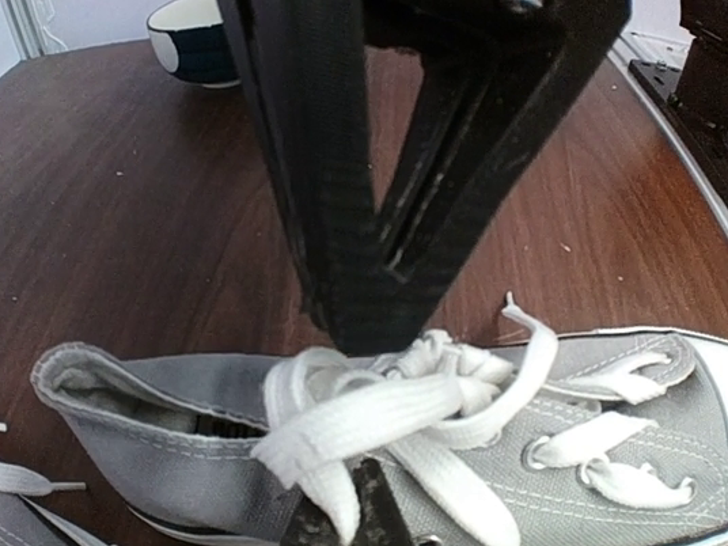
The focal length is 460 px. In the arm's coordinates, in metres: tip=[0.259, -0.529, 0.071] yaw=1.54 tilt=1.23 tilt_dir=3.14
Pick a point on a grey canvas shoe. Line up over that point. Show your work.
Grey canvas shoe: pixel (605, 442)
Where the gripper would land: (347, 478)
Error right in the image ≈ 0.064 m
Error up in the image ≈ 0.004 m
Image right, in the arm's axes = (cos(yaw), sin(yaw)) = (cos(1.54), sin(1.54)) = (0.031, 1.000)
Image up, in the arm's axes = (-sin(yaw), cos(yaw)) = (-1.000, 0.031)
Move = error right * image right + error up * image up = 0.064 * (0.031, 1.000) + 0.004 * (-1.000, 0.031) = (-0.002, 0.064) m
Target = tip + move = (0.259, -0.529) + (-0.002, 0.064) = (0.257, -0.465) m
Distance to move = sqrt((-0.002)^2 + 0.064^2) = 0.064 m
Lined up to begin with (within 0.02 m)? 0.064 >= 0.02, so no
